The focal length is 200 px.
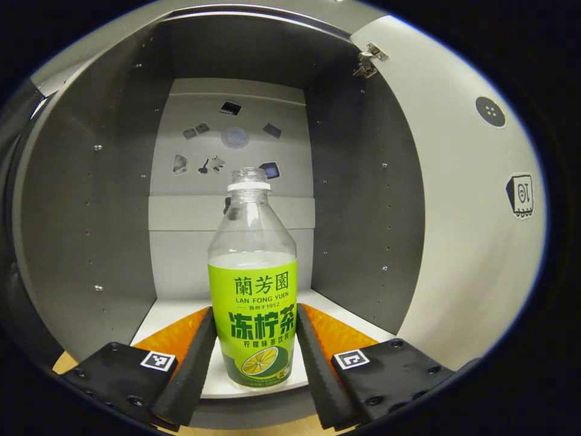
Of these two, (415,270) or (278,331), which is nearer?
(278,331)

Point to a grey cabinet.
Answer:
[75, 230]

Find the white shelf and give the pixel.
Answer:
(171, 315)

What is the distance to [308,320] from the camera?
0.107m

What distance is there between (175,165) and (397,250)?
37.4 cm

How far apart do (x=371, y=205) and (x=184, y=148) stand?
0.330 meters

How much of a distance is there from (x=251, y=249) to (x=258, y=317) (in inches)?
1.78

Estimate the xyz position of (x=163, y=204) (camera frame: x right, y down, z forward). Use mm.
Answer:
(-212, -26, 275)

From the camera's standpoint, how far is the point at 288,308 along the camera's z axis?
0.343 ft

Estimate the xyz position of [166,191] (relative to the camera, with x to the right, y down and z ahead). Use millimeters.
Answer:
(-210, -54, 278)

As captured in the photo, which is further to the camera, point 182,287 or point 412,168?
point 182,287

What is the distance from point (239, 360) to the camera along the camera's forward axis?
0.092 meters

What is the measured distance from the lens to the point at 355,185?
0.944ft

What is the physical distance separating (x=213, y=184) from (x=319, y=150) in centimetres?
21.9

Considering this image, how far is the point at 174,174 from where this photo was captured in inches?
11.22

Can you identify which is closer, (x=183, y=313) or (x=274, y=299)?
(x=274, y=299)

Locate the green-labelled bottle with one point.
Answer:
(252, 290)

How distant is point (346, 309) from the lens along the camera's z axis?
0.966 feet

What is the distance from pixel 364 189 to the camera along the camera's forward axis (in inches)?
10.69

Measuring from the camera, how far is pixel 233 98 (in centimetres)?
32.7
